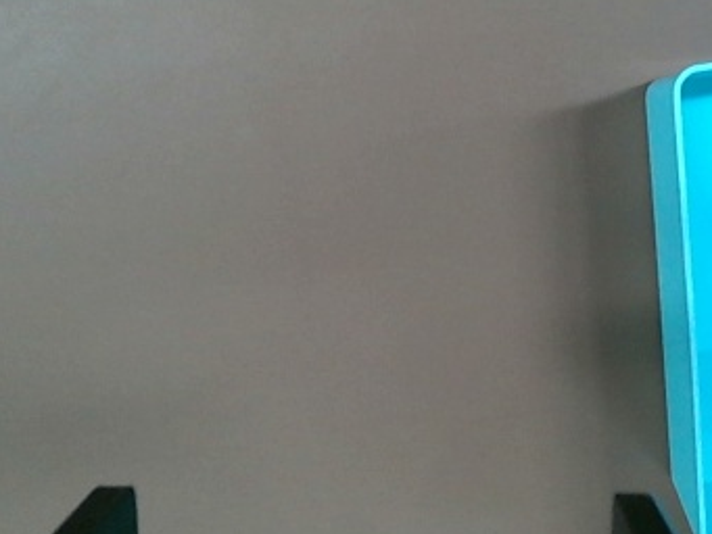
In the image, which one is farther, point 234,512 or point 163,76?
point 234,512

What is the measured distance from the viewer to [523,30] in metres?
0.524

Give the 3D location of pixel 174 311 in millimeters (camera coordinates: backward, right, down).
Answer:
(-594, -128, 31)

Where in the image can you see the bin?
(679, 336)

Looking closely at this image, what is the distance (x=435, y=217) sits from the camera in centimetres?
56.1

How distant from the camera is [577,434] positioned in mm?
591

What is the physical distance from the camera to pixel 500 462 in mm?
601

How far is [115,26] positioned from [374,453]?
352 mm

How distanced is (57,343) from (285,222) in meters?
0.189

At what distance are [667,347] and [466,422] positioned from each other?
0.505ft

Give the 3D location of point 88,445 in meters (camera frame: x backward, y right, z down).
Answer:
(-0.626, -0.195, 0.131)

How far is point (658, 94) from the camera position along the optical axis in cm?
48.6

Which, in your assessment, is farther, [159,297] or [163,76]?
[159,297]

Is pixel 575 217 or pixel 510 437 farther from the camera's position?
pixel 510 437

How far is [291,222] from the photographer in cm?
57.1

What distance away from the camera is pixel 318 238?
0.572m

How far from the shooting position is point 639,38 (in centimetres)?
51.8

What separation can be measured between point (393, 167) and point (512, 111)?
9.0 centimetres
